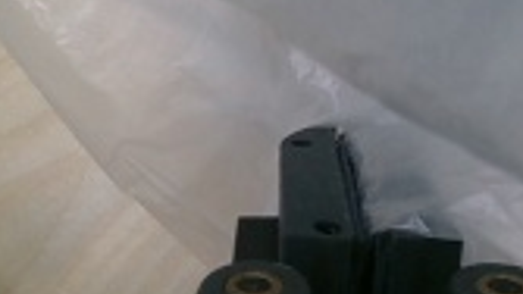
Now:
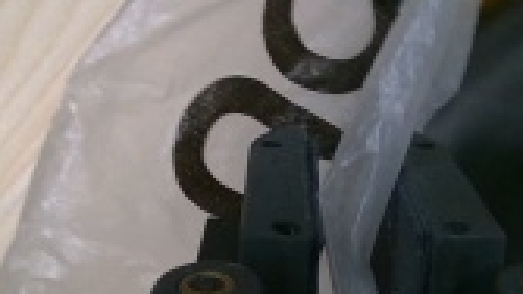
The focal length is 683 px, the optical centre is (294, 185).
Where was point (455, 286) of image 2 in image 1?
on the gripper
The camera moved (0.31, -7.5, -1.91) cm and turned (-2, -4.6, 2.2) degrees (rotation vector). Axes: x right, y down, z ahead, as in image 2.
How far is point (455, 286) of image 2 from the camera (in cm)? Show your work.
Match in image 1: it moves with the camera, so can't triangulate
Estimated depth ≈ 8.1 cm
